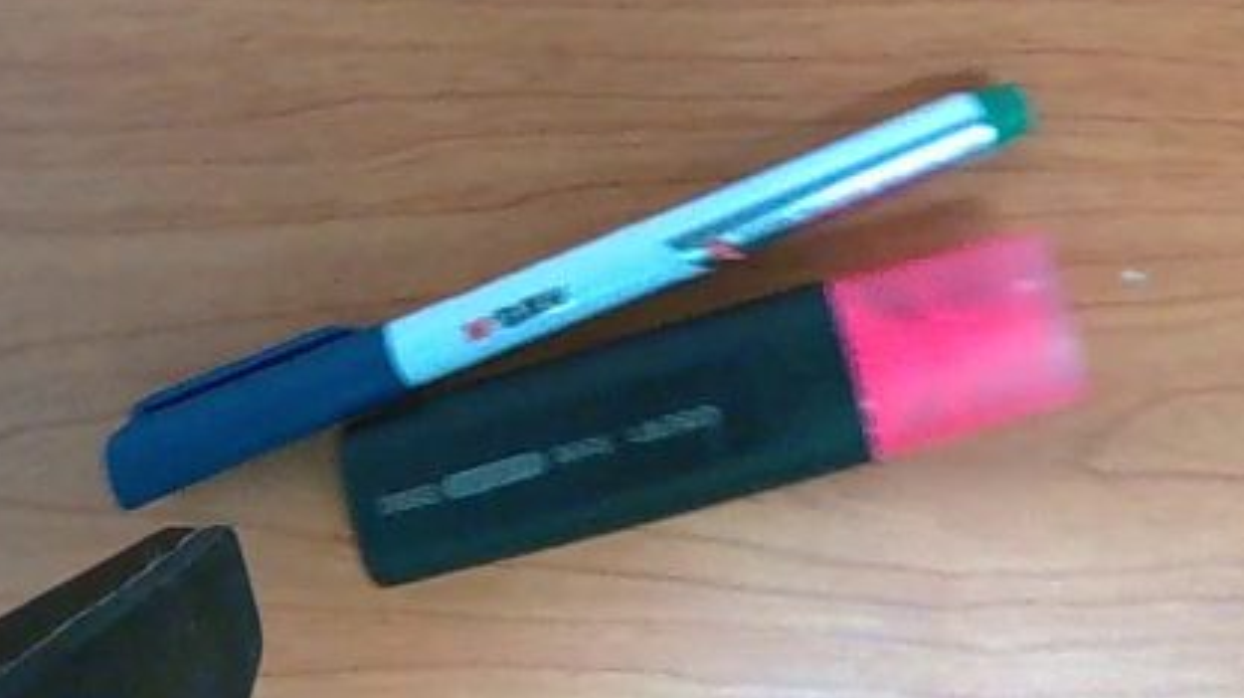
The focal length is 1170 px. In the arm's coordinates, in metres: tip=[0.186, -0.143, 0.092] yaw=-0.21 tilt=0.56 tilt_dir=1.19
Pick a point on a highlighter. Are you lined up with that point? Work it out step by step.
Highlighter: at (869, 368)
Going straight down, the gripper lands at: (732, 489)
Offset right in the image ≈ 0.019 m
Offset up in the image ≈ 0.016 m
Image right, in the arm's axes = (cos(yaw), sin(yaw)) = (cos(-0.21), sin(-0.21)) = (0.978, -0.208)
Image up, in the arm's axes = (-sin(yaw), cos(yaw)) = (0.208, 0.978)
Move = offset right * image right + offset up * image up = 0.019 * (0.978, -0.208) + 0.016 * (0.208, 0.978) = (0.022, 0.012) m
Target = tip + move = (0.186, -0.143) + (0.022, 0.012) = (0.208, -0.131) m
Length of the move = sqrt(0.022^2 + 0.012^2) = 0.025 m
Lined up (within 0.02 m)? 0.025 >= 0.02, so no
